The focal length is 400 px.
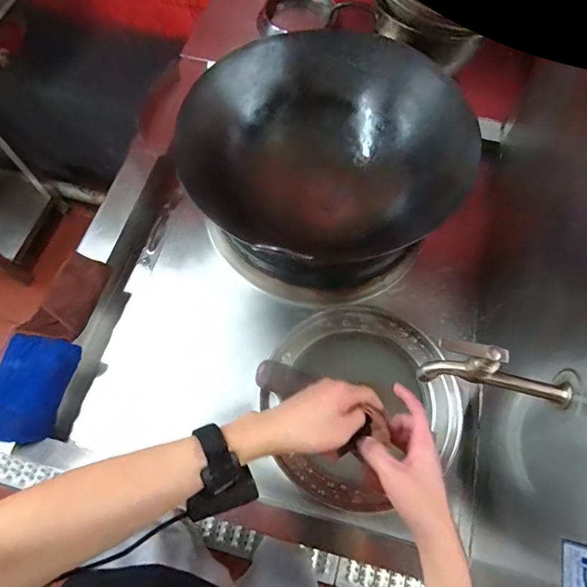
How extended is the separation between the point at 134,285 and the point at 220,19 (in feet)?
2.309

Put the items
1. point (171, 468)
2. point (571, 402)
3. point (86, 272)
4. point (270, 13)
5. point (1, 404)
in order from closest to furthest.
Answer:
point (171, 468) < point (571, 402) < point (1, 404) < point (86, 272) < point (270, 13)

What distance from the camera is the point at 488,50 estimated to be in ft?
2.784

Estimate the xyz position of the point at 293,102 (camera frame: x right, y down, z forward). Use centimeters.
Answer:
(-0.1, -36.0, 76.2)

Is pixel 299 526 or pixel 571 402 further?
pixel 299 526

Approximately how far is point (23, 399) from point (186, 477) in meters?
0.429

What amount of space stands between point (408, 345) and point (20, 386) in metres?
0.639

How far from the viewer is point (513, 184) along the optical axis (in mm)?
872

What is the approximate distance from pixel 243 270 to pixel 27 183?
147.6cm

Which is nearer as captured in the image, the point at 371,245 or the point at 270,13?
the point at 371,245

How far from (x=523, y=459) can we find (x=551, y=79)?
2.347ft

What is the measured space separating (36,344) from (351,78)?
0.714 meters

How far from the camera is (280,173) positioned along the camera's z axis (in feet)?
2.601

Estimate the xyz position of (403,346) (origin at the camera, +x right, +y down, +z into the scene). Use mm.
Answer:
(196, 93, 720)

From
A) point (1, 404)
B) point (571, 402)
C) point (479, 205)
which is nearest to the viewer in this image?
point (571, 402)

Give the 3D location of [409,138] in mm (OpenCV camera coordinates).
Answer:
(212, -283, 740)

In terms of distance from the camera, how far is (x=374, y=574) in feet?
4.192

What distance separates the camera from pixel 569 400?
0.434m

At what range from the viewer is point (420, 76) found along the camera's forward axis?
711 mm

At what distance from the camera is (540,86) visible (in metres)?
0.813

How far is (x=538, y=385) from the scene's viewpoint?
0.446 meters

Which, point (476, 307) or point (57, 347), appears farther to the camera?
point (476, 307)

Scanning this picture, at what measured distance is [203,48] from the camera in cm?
102.9
